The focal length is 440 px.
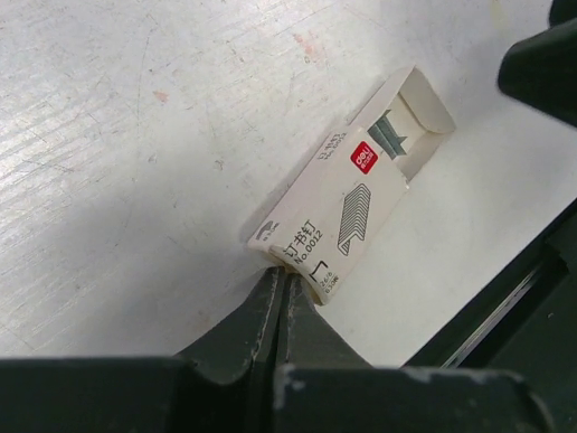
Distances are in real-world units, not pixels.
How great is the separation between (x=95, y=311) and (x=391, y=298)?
0.107 m

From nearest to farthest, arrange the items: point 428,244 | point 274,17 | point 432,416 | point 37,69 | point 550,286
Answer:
1. point 432,416
2. point 37,69
3. point 274,17
4. point 428,244
5. point 550,286

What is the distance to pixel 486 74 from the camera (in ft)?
0.623

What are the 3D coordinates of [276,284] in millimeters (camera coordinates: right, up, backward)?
(-3, -20, -126)

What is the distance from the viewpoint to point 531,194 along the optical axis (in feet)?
0.669

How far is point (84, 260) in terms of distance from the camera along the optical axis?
12.8 centimetres

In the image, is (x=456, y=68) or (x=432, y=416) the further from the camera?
(x=456, y=68)

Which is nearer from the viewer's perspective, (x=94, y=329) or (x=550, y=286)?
(x=94, y=329)

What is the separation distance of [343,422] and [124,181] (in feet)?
0.386

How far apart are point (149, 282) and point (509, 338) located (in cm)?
16.7

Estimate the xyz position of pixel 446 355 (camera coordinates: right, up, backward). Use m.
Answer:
(0.069, -0.061, -0.188)

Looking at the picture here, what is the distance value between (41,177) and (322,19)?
10.6 centimetres

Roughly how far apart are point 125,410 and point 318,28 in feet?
0.495

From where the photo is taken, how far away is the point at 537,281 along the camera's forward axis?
0.709 ft

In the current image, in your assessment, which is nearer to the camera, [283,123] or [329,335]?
[329,335]

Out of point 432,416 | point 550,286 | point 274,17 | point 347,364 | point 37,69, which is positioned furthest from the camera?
point 550,286

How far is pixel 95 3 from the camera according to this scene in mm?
128

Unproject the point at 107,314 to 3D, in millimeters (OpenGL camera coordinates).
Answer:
(-54, -29, -131)

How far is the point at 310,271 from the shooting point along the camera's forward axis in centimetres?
13.7

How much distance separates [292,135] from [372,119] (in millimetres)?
29

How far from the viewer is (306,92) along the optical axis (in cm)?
15.6

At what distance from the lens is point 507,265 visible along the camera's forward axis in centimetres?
20.0

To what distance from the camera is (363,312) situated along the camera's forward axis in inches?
6.61
